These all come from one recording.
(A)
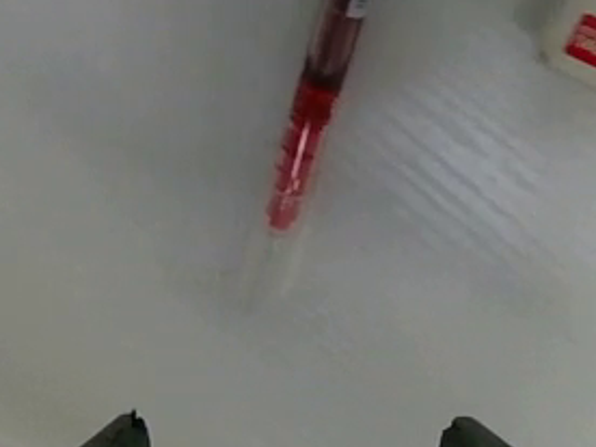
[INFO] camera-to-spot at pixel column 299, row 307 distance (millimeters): 226
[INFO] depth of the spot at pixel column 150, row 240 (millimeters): 230
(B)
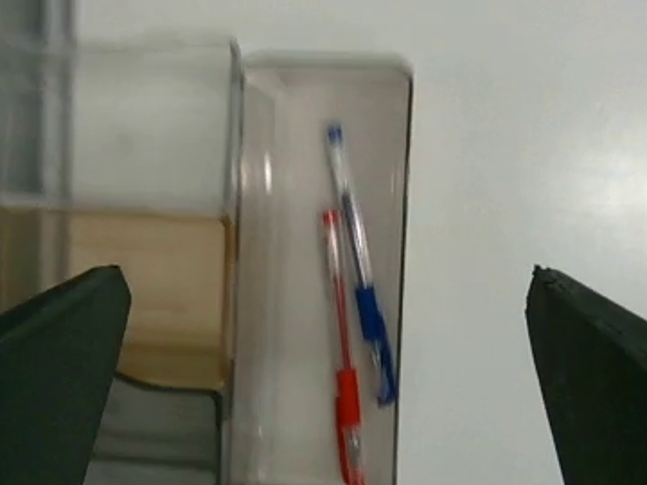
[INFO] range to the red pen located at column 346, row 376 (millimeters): 374
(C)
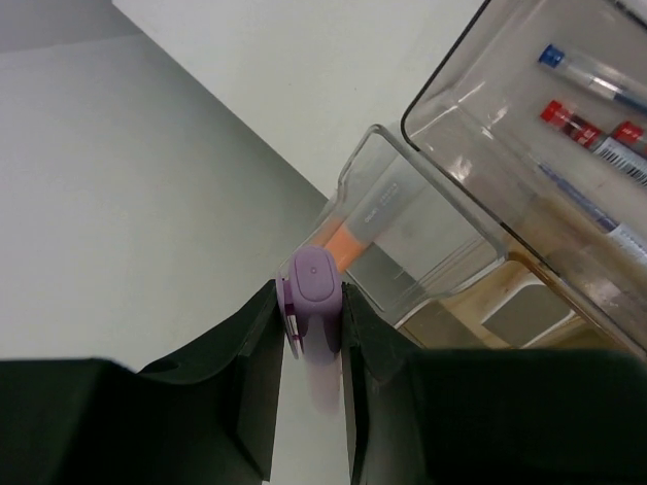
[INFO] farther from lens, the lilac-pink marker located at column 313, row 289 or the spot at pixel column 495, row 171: spot at pixel column 495, row 171
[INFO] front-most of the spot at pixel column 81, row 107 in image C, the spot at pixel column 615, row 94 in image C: spot at pixel column 615, row 94 in image C
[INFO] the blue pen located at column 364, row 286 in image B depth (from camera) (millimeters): 370
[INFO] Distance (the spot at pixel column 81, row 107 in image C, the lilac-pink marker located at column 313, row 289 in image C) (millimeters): 345
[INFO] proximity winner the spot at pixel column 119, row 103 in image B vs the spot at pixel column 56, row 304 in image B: spot at pixel column 56, row 304 in image B
